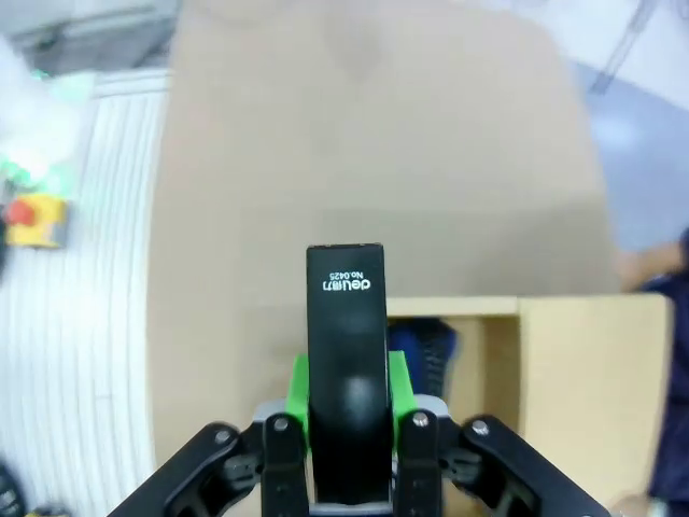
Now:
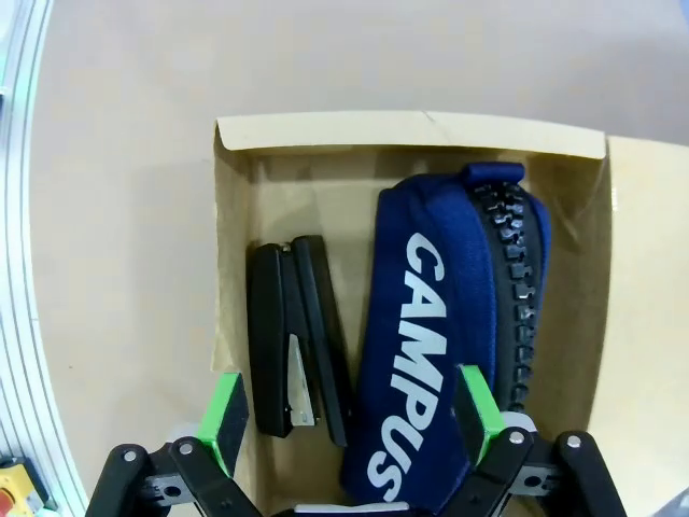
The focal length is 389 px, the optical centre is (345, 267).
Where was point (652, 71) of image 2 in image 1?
[571, 230]
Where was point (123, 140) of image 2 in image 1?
[228, 283]
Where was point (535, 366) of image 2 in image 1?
hidden
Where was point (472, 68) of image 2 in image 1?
[447, 249]
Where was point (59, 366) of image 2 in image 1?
[161, 433]
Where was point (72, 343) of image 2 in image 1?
[176, 416]
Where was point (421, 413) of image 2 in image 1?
hidden
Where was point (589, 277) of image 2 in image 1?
[511, 374]
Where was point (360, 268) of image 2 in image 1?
hidden
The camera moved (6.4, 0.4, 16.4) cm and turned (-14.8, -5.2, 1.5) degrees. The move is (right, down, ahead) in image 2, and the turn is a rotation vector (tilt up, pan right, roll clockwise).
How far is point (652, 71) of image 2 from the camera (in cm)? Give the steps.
Same point in image 1: (571, 230)
Lens distortion: too large to triangulate
Depth ≈ 23.5 cm
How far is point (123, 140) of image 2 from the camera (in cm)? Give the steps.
Same point in image 1: (228, 283)
Lens distortion: too large to triangulate
Depth ≈ 22.2 cm
